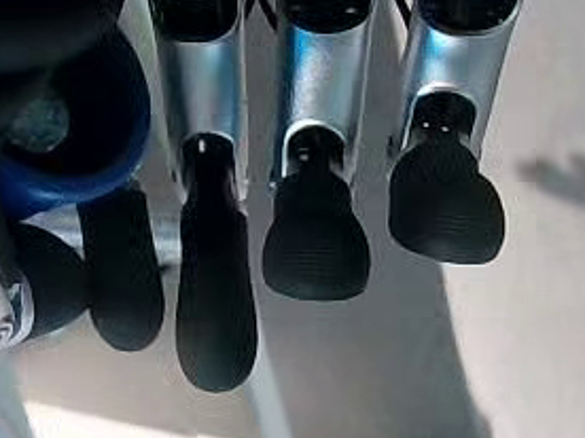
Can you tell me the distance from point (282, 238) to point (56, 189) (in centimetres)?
4.7

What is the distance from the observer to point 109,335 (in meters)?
0.117

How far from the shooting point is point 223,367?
0.114m

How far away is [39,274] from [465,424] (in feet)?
2.082

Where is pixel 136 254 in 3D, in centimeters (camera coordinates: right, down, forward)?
(-2.8, 0.6, 11.7)

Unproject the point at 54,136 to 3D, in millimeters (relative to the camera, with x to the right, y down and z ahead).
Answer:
(-36, -12, 100)

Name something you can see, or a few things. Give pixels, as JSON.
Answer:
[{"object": "blue handle", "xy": [92, 140]}]

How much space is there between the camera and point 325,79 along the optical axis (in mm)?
143

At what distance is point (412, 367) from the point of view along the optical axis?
690mm

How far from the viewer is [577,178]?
1.858 feet

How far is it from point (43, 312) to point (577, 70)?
0.528 m

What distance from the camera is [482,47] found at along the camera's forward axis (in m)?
0.135

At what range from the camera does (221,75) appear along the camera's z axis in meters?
0.132

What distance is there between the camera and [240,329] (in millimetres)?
116

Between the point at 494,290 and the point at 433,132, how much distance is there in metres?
0.517
